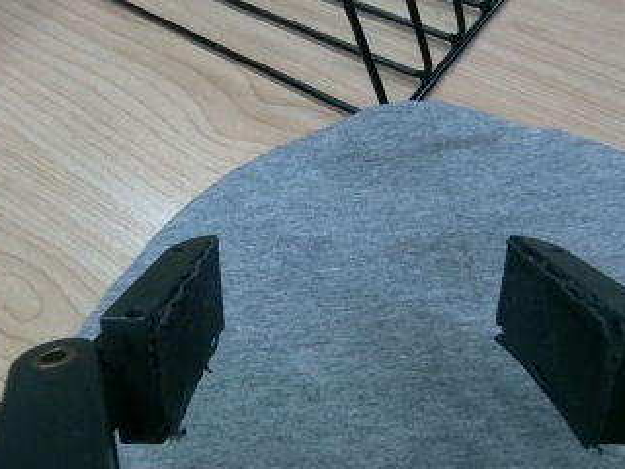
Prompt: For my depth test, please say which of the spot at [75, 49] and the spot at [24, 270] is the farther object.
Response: The spot at [75, 49].

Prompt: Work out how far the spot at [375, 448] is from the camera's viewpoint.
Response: Roughly 113 mm.

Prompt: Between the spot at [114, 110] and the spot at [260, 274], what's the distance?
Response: Roughly 111 mm.

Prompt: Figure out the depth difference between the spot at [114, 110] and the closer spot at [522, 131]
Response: Roughly 32 mm.

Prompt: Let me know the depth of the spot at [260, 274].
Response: Roughly 140 mm.

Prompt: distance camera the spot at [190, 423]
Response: Roughly 119 mm.

